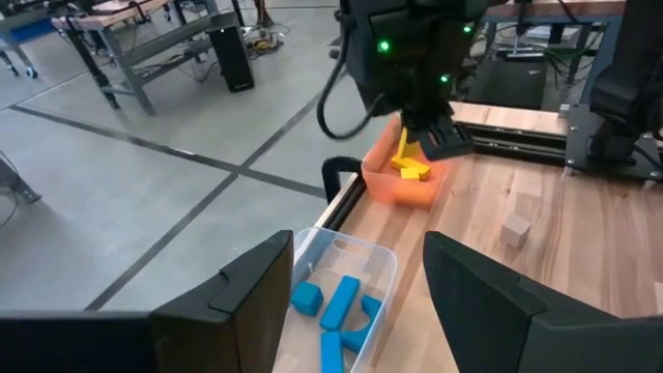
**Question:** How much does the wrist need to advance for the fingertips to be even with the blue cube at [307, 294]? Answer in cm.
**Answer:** 26.3 centimeters

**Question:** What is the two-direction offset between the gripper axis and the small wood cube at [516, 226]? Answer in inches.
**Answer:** 9.6 inches right; 6.0 inches down

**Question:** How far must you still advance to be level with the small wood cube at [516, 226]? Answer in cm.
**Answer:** 32.7 centimeters

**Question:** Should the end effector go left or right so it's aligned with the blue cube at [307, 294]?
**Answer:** left

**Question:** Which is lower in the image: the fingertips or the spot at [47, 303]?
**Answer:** the spot at [47, 303]

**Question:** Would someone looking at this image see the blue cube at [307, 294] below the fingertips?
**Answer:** yes

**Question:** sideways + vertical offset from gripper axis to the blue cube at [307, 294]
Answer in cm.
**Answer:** 4.5 centimeters left; 21.9 centimeters down

